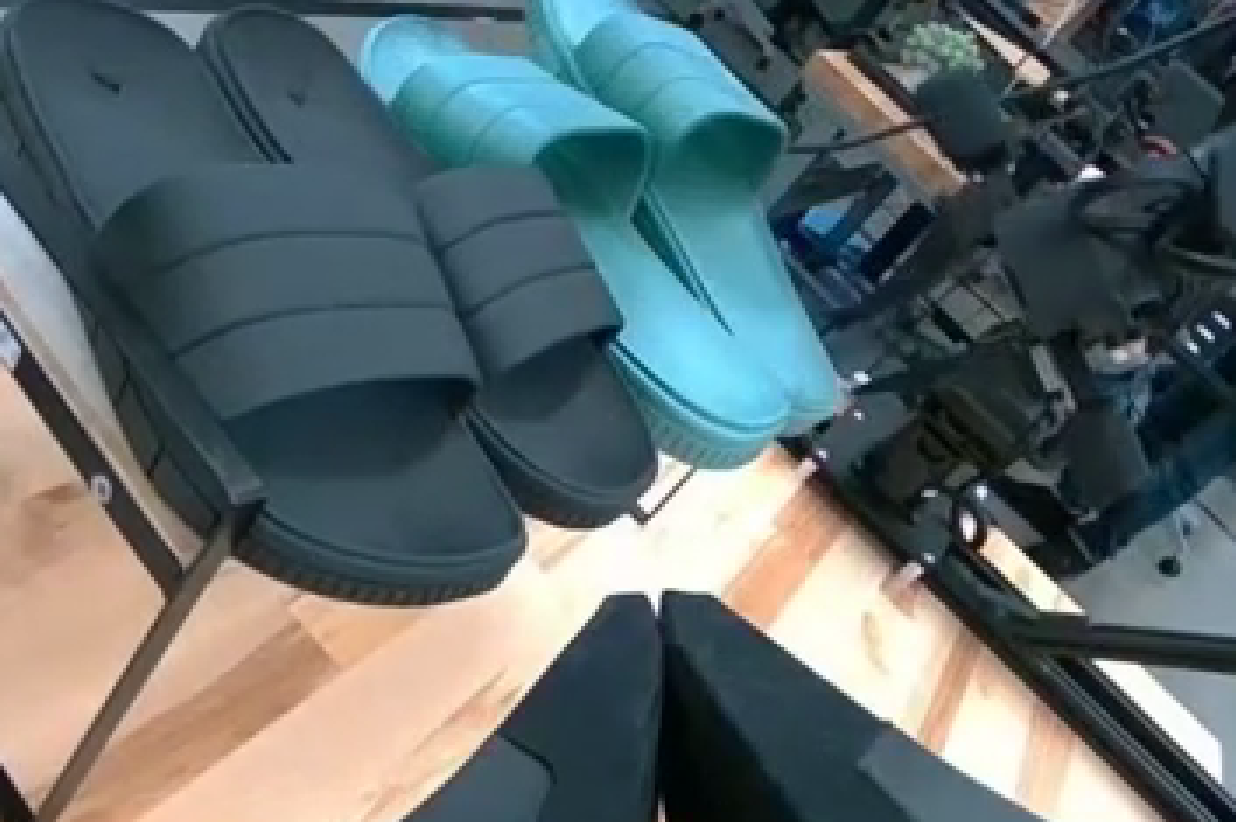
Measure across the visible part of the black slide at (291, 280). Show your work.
Real span: about 9.7 cm
Endpoints: (103, 367), (417, 222)
Span in pixels = sqrt((417 - 103)^2 + (367 - 222)^2) = 346 px
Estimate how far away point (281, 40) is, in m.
0.433
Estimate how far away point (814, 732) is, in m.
0.073
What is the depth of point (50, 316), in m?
0.307
